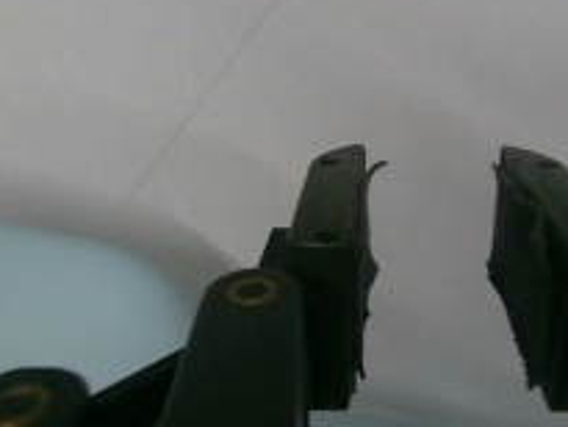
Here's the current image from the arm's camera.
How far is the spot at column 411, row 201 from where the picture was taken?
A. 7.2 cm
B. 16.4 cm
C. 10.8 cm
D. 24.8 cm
B. 16.4 cm
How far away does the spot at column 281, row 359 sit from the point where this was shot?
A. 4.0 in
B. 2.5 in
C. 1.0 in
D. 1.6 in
B. 2.5 in
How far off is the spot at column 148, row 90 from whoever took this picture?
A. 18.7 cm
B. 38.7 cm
A. 18.7 cm
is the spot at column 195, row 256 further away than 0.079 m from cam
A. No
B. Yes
B. Yes
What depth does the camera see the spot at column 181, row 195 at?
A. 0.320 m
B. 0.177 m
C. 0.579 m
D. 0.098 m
B. 0.177 m
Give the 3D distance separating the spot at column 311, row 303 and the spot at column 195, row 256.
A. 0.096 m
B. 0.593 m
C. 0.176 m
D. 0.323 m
A. 0.096 m
